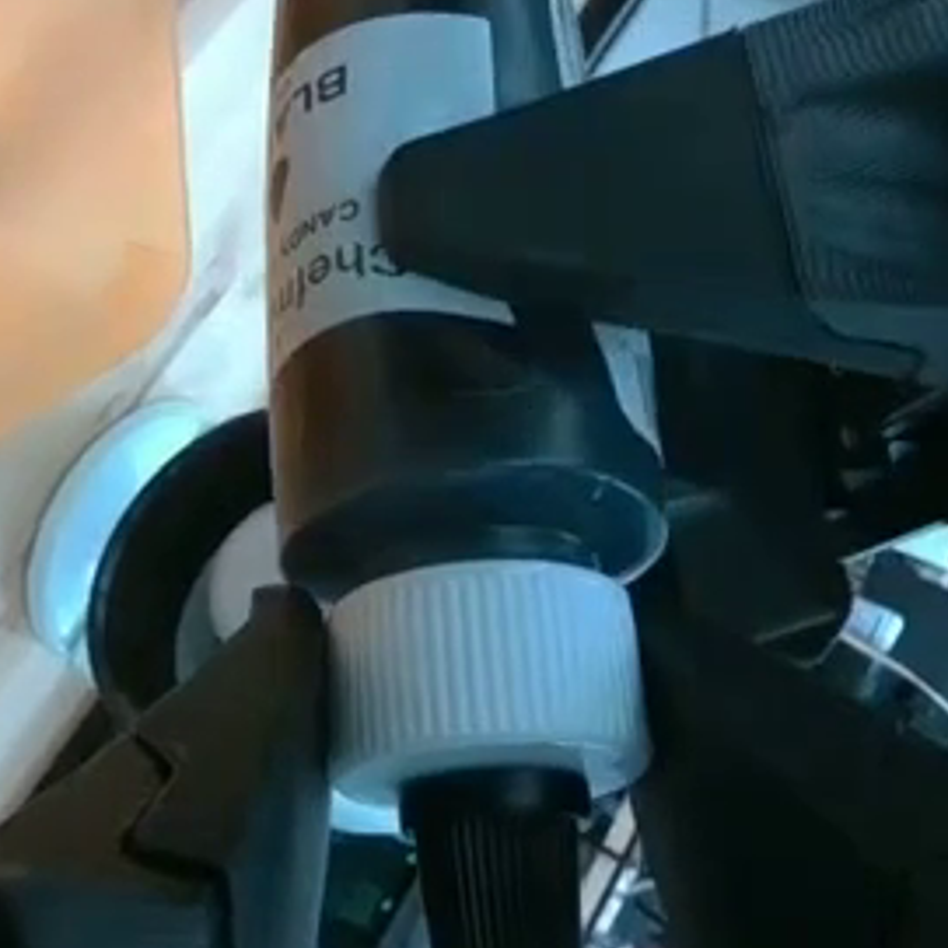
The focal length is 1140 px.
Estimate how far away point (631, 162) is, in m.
0.11
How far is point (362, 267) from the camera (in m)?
0.11
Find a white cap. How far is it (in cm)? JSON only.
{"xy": [480, 648], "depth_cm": 8.9}
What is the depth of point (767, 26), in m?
0.11
